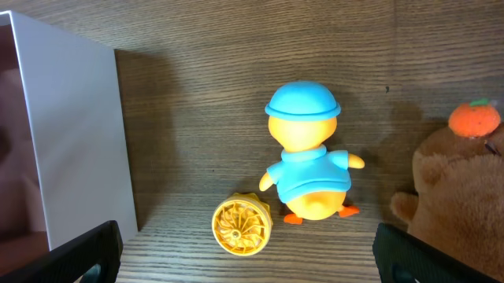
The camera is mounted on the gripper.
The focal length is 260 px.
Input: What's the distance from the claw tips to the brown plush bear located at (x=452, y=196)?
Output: ~5.1 inches
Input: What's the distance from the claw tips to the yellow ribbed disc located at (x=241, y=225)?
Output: ~4.9 inches
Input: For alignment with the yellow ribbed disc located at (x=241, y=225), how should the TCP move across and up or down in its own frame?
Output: 0.3 inches left, then 3.2 inches down
